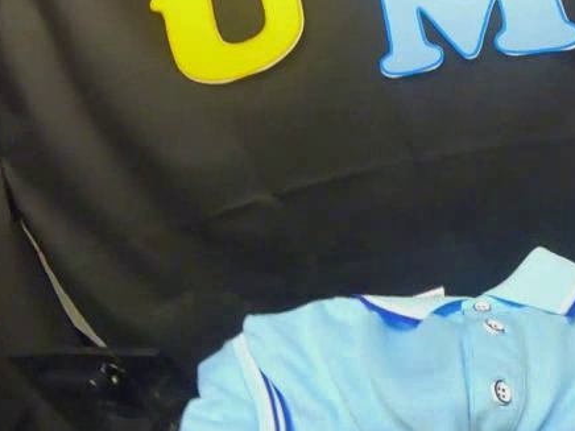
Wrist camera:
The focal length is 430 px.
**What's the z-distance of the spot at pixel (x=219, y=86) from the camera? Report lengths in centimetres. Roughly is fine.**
84 centimeters.

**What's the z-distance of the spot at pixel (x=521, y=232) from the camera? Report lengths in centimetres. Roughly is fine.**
76 centimeters.

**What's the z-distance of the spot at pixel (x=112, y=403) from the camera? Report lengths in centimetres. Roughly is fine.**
45 centimeters.

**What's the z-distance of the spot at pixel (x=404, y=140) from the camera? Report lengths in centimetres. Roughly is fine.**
77 centimeters.

